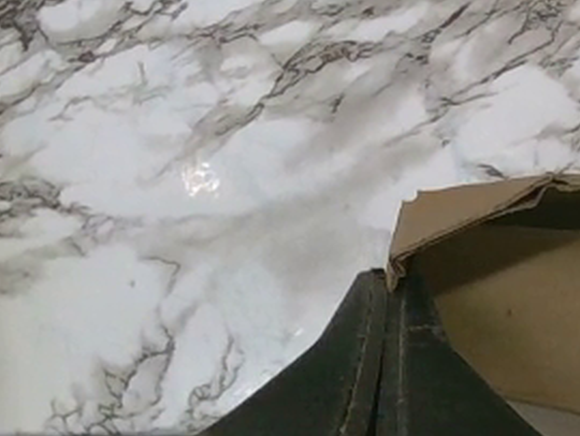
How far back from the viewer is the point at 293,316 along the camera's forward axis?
29.9 centimetres

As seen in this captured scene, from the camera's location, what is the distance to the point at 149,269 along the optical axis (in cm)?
32.6

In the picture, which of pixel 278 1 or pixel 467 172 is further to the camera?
pixel 278 1

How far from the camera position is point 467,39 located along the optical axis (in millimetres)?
289

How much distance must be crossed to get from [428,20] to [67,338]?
17.9 centimetres

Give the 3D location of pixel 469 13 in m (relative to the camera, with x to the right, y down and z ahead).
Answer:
(0.063, -0.072, 0.291)

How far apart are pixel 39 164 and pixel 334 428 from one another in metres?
0.294

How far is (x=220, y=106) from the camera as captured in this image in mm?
326

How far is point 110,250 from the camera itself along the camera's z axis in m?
0.334

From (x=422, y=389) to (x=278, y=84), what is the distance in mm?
235

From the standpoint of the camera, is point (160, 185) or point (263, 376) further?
point (160, 185)

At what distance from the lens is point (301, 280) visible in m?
0.300

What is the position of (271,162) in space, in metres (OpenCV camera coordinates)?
(-0.006, -0.021, 0.313)

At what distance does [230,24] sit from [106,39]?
56mm

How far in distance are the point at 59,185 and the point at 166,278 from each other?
0.063 metres

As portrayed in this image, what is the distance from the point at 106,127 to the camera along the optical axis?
346 mm

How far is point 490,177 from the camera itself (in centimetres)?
27.7

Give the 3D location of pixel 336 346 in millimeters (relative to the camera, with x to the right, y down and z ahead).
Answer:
(6, 17, 110)

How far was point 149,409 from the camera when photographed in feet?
1.036

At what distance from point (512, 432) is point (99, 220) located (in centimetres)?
27.5
